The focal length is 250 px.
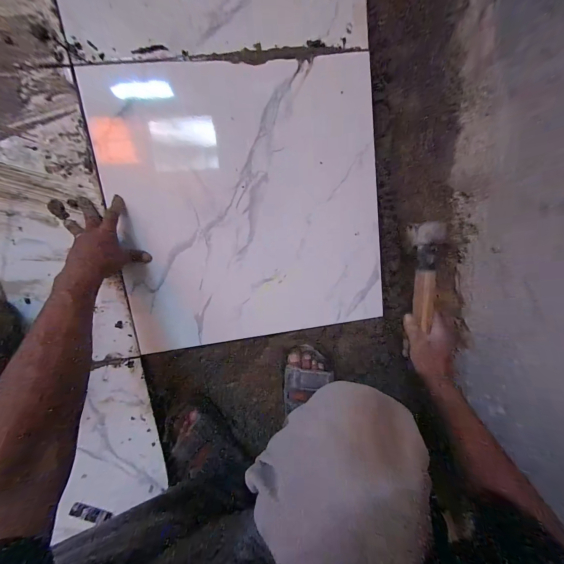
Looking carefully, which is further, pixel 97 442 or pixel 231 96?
pixel 97 442

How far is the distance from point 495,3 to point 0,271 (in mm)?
874

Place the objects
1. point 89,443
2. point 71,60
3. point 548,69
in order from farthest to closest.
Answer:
point 89,443 → point 71,60 → point 548,69

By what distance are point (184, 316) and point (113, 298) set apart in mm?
127

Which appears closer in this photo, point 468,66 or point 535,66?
point 535,66

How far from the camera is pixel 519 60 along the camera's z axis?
33.5 cm

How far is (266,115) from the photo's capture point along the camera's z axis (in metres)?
0.433

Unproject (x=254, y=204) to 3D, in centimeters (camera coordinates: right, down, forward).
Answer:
(-5.0, -14.3, 45.6)

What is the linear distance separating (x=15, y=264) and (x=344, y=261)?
592mm

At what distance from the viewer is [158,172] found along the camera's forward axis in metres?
0.428

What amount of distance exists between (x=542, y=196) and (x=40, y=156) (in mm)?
751

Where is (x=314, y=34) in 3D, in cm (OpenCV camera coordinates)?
(5.5, -42.5, 42.2)

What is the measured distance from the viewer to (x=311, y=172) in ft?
1.509

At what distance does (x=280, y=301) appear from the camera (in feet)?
1.616

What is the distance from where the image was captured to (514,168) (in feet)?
1.175

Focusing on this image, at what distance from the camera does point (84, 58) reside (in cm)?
39.0

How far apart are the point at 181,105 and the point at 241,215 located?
203 millimetres

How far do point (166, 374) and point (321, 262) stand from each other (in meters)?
0.389

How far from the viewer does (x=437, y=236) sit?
1.323 feet

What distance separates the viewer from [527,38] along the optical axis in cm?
32.4

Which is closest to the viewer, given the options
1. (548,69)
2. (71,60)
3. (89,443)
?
(548,69)

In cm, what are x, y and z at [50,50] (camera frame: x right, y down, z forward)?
(-35.9, -35.8, 38.1)

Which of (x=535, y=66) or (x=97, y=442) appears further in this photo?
(x=97, y=442)
